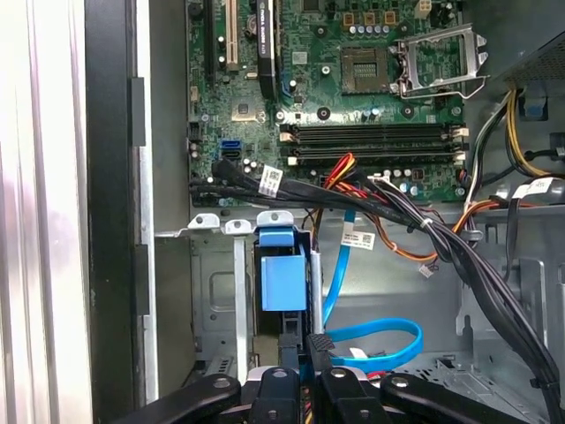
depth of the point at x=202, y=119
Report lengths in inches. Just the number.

12.2

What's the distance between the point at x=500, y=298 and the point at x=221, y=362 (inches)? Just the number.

8.6

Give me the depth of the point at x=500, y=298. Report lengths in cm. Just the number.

21.4

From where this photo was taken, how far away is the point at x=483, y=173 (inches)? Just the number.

12.5

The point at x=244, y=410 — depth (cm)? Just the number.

10.1

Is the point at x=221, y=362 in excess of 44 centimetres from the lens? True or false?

false

